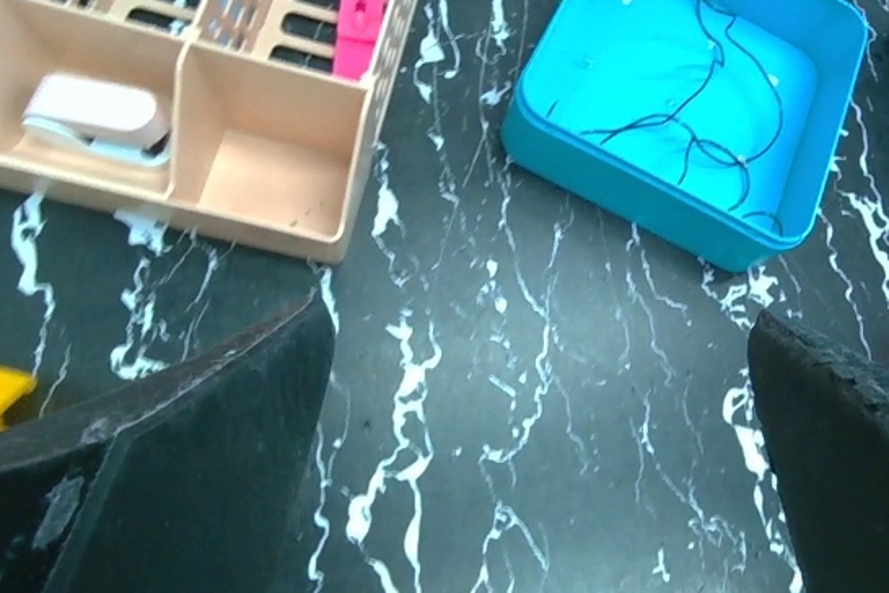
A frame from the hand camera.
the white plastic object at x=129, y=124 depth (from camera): 315 millimeters
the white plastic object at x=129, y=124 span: 61 millimeters
